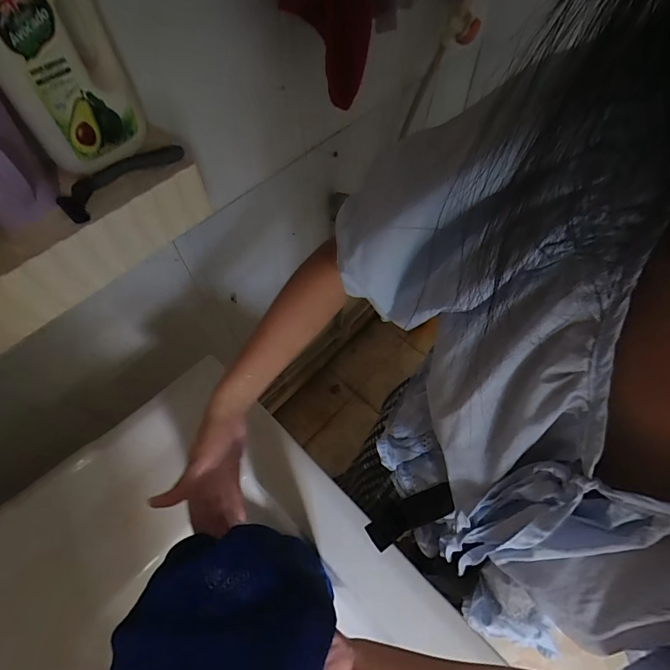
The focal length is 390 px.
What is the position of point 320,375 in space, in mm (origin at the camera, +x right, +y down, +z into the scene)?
(-54, 148, 1405)

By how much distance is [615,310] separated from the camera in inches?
7.08

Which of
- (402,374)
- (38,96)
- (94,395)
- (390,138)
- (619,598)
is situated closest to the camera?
(619,598)

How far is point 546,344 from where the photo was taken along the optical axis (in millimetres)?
210

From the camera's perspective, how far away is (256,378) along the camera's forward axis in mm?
398

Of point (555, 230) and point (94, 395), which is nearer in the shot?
point (555, 230)

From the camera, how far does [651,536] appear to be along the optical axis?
0.176 meters

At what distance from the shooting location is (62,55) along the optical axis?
338 mm

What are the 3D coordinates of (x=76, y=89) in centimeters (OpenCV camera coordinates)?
(-24.0, -22.8, 35.9)

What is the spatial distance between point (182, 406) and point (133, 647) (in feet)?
1.197

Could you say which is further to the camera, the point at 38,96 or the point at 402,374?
the point at 402,374

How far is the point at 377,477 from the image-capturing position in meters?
0.586

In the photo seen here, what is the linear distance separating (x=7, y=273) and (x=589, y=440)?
48.0 cm

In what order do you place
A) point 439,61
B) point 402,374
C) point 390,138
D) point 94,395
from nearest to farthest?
point 94,395
point 439,61
point 390,138
point 402,374

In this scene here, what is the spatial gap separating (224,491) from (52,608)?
0.287m

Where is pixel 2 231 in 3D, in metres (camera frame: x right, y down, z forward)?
(-0.324, -0.101, 0.377)

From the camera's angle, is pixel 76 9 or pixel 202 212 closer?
pixel 76 9

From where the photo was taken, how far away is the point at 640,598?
7.17 inches

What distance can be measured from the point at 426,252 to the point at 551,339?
96 millimetres

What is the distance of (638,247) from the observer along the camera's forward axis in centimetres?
16.7

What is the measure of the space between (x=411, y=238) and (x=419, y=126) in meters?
0.717

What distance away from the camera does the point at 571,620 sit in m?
0.212

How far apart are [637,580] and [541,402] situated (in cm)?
8.9
